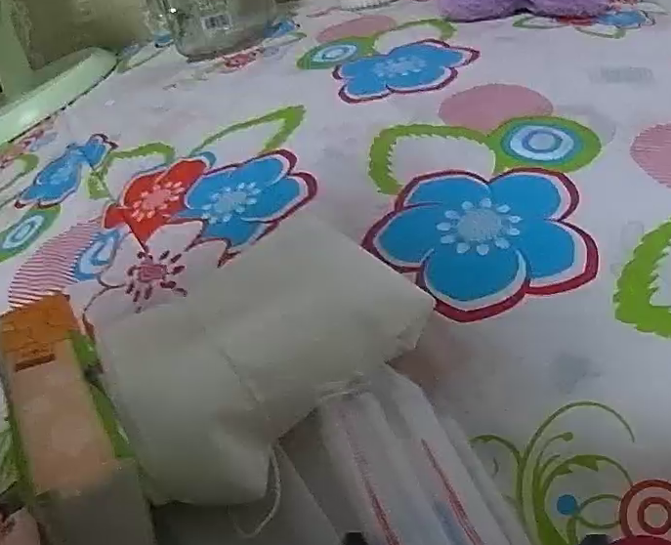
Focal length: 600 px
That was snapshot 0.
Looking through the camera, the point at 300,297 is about 16.5 centimeters away.
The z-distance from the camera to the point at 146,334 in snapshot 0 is 15.9 centimeters.
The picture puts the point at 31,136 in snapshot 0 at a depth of 47.8 centimeters.
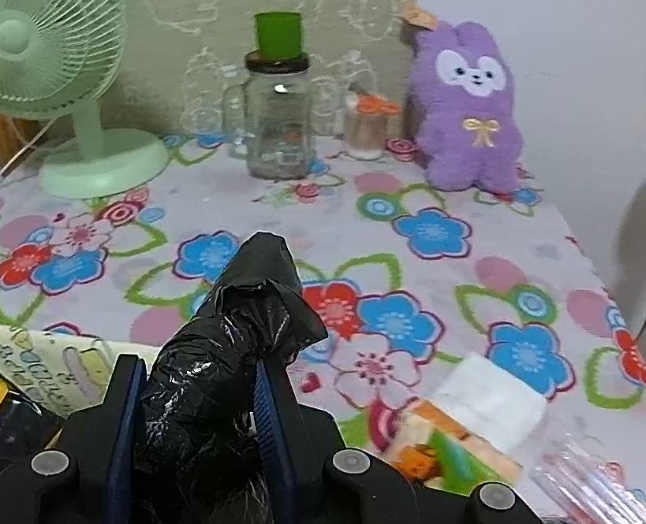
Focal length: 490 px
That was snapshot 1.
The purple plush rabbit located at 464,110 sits 53.3 centimeters from the camera.
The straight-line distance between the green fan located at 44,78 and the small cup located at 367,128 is 37.8 centimeters.
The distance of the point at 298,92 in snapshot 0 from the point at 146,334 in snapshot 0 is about 22.8 centimeters.
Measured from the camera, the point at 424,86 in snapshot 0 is 31.5 centimeters away.
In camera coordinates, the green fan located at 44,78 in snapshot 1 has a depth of 39.1 centimeters.
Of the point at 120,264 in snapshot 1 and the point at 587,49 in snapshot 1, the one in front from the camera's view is the point at 120,264 in snapshot 1.
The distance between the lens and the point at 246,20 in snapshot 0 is 45.0 centimeters.
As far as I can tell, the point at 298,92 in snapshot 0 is 35.0 centimeters from the camera.
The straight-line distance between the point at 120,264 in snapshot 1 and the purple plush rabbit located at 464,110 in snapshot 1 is 41.3 centimeters.
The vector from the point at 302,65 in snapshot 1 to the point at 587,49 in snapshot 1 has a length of 45.3 centimeters.
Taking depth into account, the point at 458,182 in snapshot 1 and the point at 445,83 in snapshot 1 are 11.6 centimeters apart.
